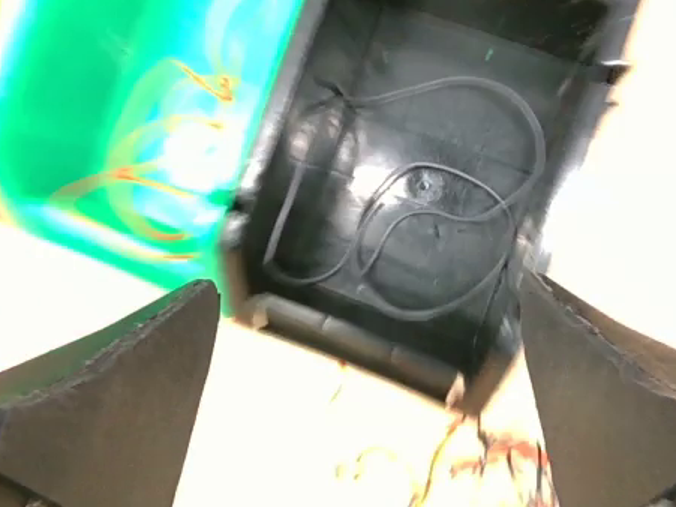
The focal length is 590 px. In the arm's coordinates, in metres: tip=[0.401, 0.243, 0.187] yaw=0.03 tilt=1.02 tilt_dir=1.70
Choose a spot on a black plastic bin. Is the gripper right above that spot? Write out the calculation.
Black plastic bin: pixel (513, 41)
Spot straight below the gripper: (431, 292)
Gap right in the picture ≈ 0.047 m
Gap up in the picture ≈ 0.128 m
Picture right, in the arm's axes = (cos(yaw), sin(yaw)) = (cos(0.03), sin(0.03)) = (1.000, 0.030)
Picture up, in the arm's axes = (-sin(yaw), cos(yaw)) = (-0.030, 1.000)
Move = gap right × picture right + gap up × picture up = 0.047 × (1.000, 0.030) + 0.128 × (-0.030, 1.000) = (0.043, 0.129) m
Goal = tip + move = (0.401, 0.243) + (0.043, 0.129) = (0.444, 0.372) m
Distance to move = √(0.043² + 0.129²) = 0.136 m
Lined up (within 0.02 m)? 0.136 ≥ 0.02, so no
